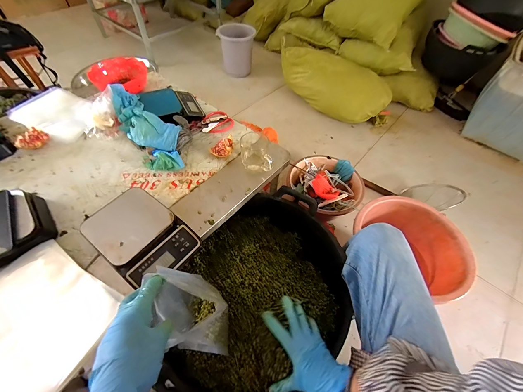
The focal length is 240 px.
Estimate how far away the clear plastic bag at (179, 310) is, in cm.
40.3
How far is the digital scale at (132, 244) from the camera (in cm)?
49.8
